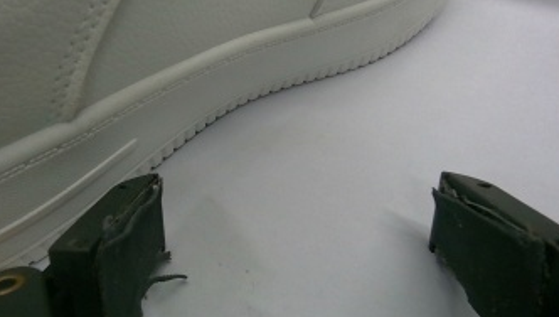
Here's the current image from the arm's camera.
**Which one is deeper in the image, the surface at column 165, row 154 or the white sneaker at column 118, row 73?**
the surface at column 165, row 154

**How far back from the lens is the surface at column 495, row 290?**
2.7 inches

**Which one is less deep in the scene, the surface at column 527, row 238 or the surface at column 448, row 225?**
the surface at column 527, row 238

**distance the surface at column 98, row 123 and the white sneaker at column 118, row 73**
0.5 inches

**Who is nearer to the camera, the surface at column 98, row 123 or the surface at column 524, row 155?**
the surface at column 98, row 123

